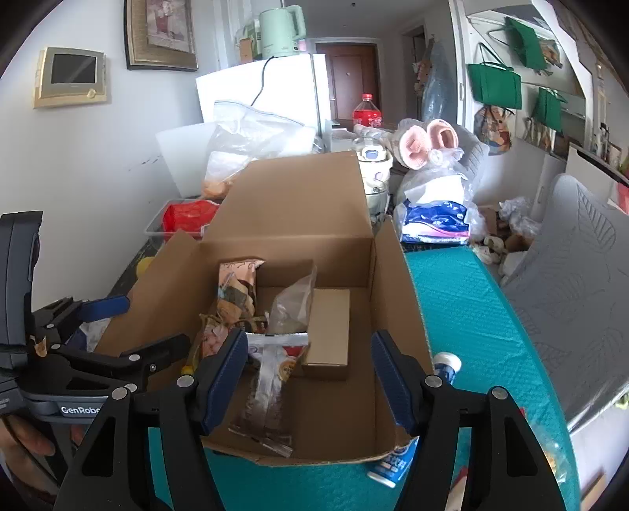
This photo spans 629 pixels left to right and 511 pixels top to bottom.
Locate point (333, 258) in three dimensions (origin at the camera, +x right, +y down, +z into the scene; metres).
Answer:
(0.030, -0.013, 0.307)

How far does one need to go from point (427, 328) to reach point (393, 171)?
35.4cm

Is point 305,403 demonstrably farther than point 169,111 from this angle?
No

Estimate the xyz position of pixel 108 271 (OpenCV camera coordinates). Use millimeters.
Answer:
(-474, 8, 426)

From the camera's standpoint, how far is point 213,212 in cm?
42.6

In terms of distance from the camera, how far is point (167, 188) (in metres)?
0.69

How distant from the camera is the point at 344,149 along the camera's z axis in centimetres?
54.0

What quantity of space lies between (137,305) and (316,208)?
0.25 metres

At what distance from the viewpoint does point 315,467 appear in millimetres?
166

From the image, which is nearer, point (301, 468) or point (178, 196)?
point (301, 468)

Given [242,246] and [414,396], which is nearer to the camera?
[414,396]

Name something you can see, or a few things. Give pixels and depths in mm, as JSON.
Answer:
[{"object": "teal mat", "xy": [471, 314], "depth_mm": 272}]

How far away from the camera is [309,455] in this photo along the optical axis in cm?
17.6

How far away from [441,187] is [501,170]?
1865mm

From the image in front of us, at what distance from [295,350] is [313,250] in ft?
0.43

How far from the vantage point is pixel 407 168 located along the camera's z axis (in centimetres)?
46.6

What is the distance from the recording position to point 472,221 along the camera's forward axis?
57.37 inches

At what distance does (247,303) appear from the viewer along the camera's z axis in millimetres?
291
